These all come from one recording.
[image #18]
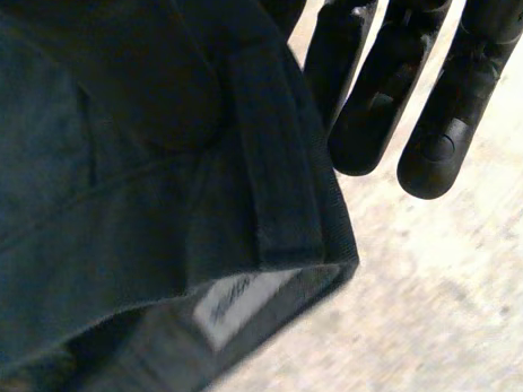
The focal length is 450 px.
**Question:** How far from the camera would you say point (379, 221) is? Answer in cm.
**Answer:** 66.8

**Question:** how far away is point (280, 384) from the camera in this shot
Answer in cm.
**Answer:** 66.3

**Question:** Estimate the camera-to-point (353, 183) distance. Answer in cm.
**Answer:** 68.4

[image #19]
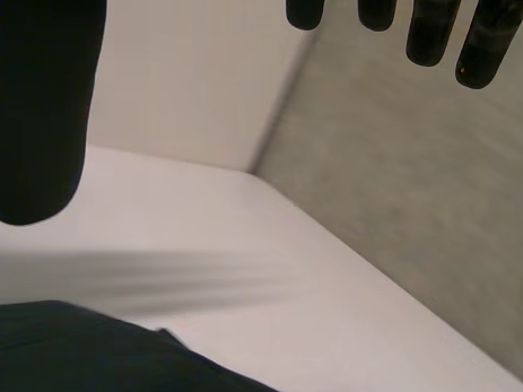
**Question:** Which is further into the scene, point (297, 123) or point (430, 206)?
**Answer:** point (297, 123)

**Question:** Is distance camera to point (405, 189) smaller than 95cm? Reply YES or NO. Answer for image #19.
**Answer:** YES

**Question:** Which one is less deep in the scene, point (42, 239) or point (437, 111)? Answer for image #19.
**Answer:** point (42, 239)

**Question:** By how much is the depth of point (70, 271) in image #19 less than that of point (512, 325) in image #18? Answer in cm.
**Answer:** 18.7

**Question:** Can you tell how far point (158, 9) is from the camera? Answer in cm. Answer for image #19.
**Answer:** 69.3

